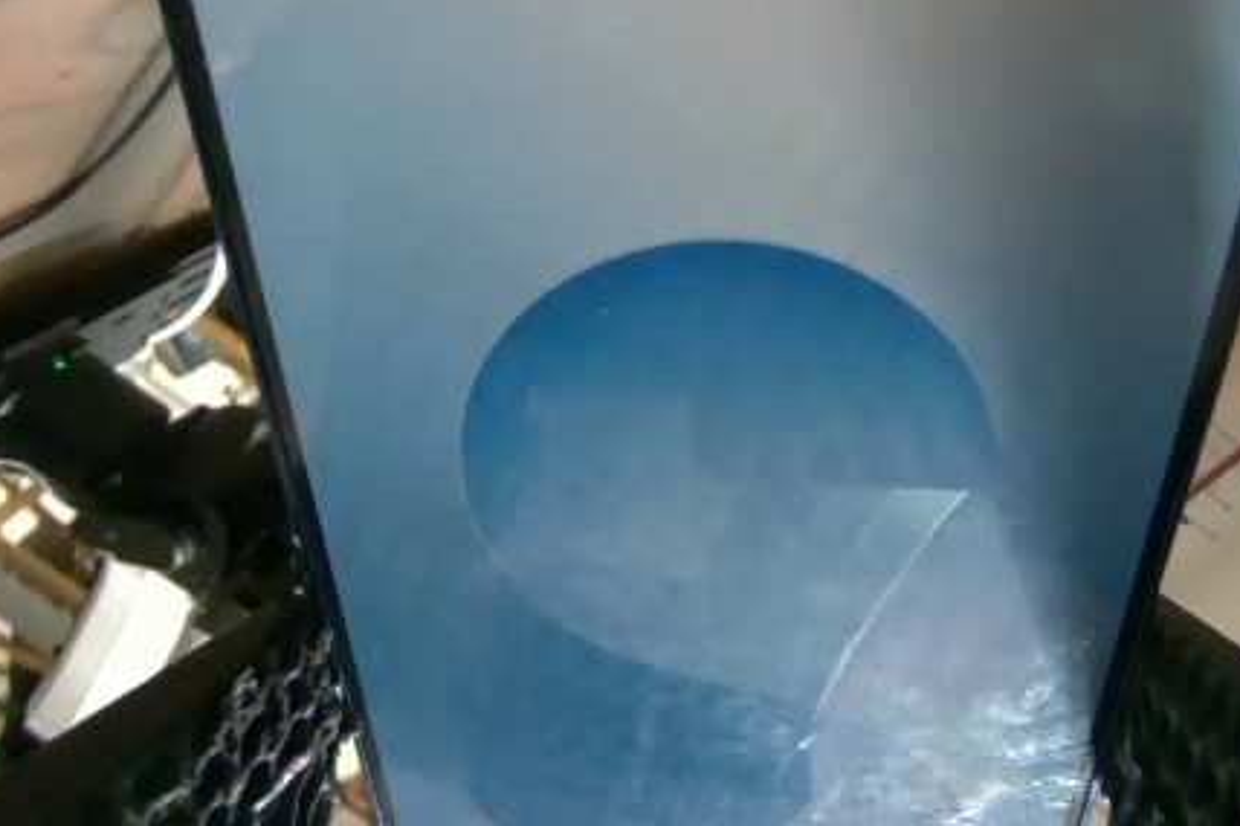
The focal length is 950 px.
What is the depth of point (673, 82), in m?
0.066
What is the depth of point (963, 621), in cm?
8.4
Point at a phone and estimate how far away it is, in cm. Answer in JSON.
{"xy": [746, 120], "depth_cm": 6.7}
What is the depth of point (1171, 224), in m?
0.068
